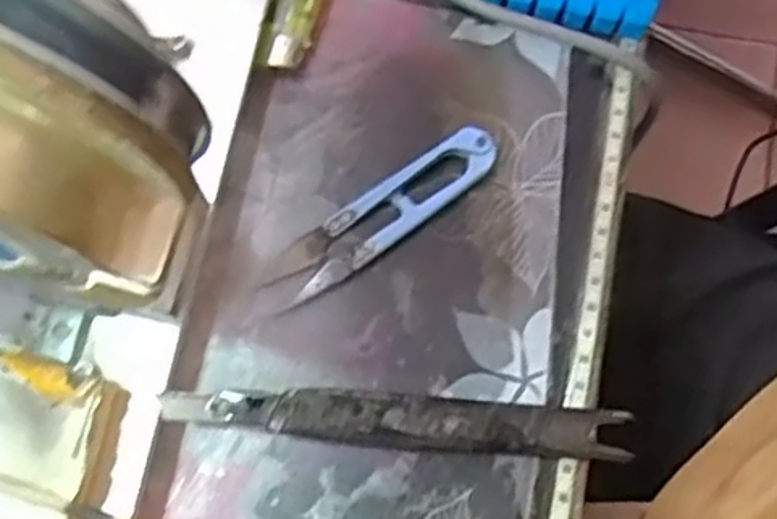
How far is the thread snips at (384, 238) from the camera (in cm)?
33.7
